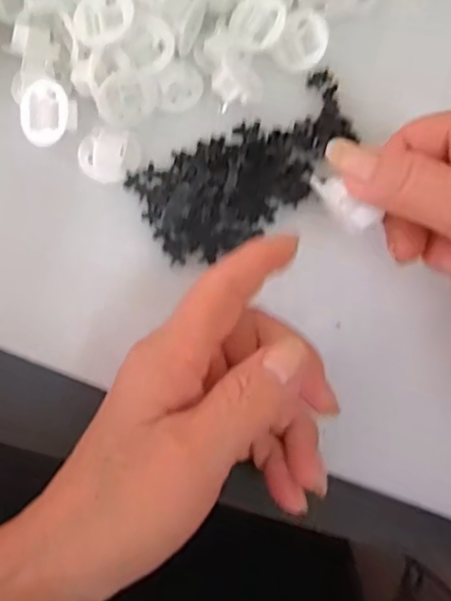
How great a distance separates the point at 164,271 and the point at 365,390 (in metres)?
0.110

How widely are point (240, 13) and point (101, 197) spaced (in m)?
0.128

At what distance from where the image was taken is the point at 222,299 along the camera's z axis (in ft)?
0.792

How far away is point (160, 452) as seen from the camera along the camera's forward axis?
211 millimetres

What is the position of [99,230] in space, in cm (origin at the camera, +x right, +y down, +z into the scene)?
(-6.5, -3.6, 29.7)

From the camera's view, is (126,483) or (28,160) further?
(28,160)

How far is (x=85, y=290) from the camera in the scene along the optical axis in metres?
0.292

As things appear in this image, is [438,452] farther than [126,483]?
Yes

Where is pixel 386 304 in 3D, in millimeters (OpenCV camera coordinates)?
(75, -1, 306)

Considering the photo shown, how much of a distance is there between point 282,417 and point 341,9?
231mm

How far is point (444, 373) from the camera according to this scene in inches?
12.04

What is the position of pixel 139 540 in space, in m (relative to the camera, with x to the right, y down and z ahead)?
(-0.030, 0.078, 0.214)

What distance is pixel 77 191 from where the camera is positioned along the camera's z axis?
0.300 m

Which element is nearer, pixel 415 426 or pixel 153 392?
pixel 153 392

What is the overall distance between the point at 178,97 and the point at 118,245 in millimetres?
89

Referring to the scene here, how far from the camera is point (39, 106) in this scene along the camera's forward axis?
0.291 metres

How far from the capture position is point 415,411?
30.5cm

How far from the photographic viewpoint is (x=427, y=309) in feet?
1.002

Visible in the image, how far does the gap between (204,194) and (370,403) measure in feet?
0.412

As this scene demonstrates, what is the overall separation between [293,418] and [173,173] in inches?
5.15

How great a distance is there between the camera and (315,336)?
0.994ft
